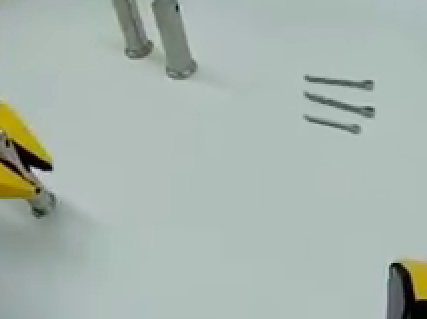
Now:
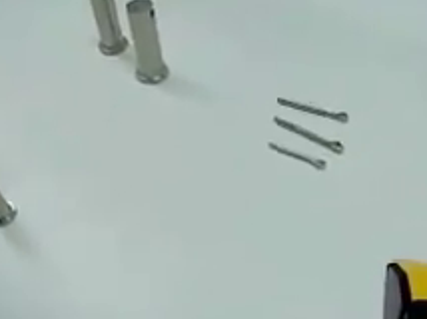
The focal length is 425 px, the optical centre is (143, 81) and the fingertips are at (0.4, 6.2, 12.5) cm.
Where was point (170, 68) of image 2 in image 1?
[197, 63]
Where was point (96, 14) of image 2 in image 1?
[120, 19]
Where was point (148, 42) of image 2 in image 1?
[175, 37]
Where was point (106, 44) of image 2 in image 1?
[132, 48]
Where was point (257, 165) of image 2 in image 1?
[293, 137]
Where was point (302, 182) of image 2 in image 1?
[334, 151]
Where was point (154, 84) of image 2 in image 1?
[183, 78]
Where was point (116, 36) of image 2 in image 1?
[141, 40]
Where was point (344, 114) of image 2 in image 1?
[369, 82]
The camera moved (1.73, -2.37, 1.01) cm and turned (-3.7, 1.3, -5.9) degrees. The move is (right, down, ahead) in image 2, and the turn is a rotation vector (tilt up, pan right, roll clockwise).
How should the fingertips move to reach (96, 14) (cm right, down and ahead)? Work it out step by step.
Match in image 1: (120, 19)
Lens distortion: small
Without the rotation = (120, 19) rotated by (3.7, -1.3, 5.9) degrees = (118, -12)
Shift in y = -12 - 14 = -26 px
Pixels from centre = -12 - 81 = -93 px
Depth = (focal length * move down - pixels from centre * move ahead) / shift = (425 * (-2.37) - (-93) * 1.01) / (-26) = (-1007.25 - (-93.93)) / (-26) = -913.32 / (-26) = 35.1 cm
Right of the camera = (x - centre x) * depth / focal length = (96 - 143) * 35.1 / 425 = -3.9 cm
Down from the camera = (y - centre y) * depth / focal length = (14 - 81) * 35.1 / 425 = -5.5 cm
Offset = (right, down, depth) - fingertips = (-3.9, -5.5, 35.1) - (0.4, 6.2, 12.5) = (-4.3, -11.7, 22.6) cm
Would the fingertips close on that exact spot? no
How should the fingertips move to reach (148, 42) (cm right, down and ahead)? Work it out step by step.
Match in image 1: (175, 37)
Lens distortion: small
Without the rotation = (175, 37) rotated by (3.7, -1.3, 5.9) degrees = (171, 12)
Shift in y = 12 - 42 = -30 px
Pixels from centre = 12 - 81 = -69 px
Depth = (focal length * move down - pixels from centre * move ahead) / shift = (425 * (-2.37) - (-69) * 1.01) / (-30) = (-1007.25 - (-69.69)) / (-30) = -937.56 / (-30) = 31.3 cm
Right of the camera = (x - centre x) * depth / focal length = (148 - 143) * 31.3 / 425 = 0.4 cm
Down from the camera = (y - centre y) * depth / focal length = (42 - 81) * 31.3 / 425 = -2.9 cm
Offset = (right, down, depth) - fingertips = (0.4, -2.9, 31.3) - (0.4, 6.2, 12.5) = (0.0, -9.1, 18.8) cm
Would the fingertips close on that exact spot? no
